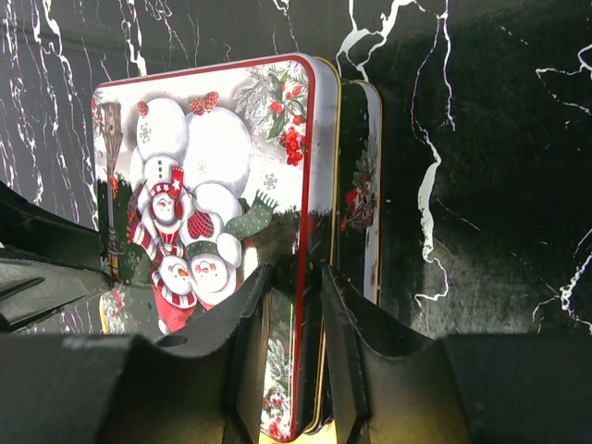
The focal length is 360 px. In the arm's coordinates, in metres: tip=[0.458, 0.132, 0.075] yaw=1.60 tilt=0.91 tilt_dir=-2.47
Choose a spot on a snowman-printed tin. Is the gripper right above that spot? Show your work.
Snowman-printed tin: at (215, 156)
Going straight down, the gripper lands at: (295, 273)
Gap right in the image ≈ -0.041 m
Gap up in the image ≈ 0.047 m
Image right, in the arm's axes = (cos(yaw), sin(yaw)) = (cos(1.60), sin(1.60)) = (-0.029, 1.000)
Image up, in the arm's axes = (-sin(yaw), cos(yaw)) = (-1.000, -0.029)
Move = gap right × image right + gap up × image up = -0.041 × (-0.029, 1.000) + 0.047 × (-1.000, -0.029) = (-0.046, -0.042) m
New position = tip + move = (0.458, 0.132) + (-0.046, -0.042) = (0.412, 0.090) m
Length of the move = √((-0.046)² + (-0.042)²) = 0.062 m
Lined up (within 0.02 m)? 0.062 ≥ 0.02, so no
